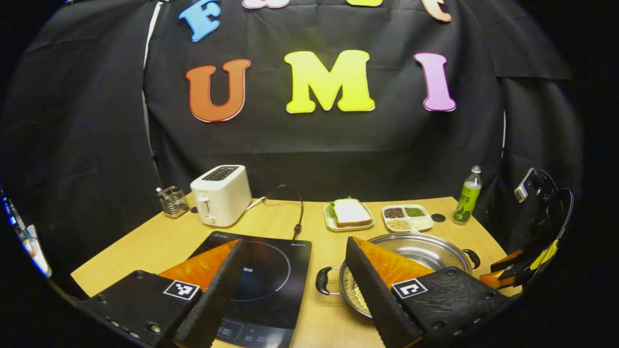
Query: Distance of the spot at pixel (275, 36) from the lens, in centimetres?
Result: 59.6
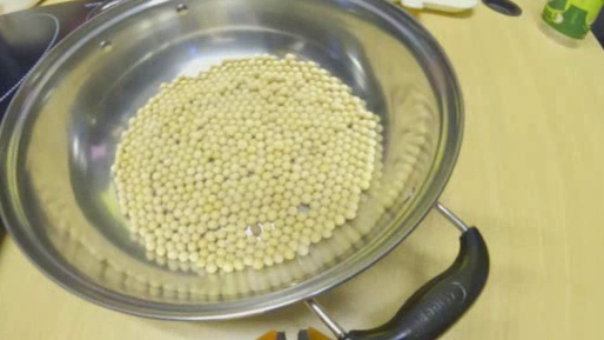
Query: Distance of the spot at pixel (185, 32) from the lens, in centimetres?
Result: 25.6
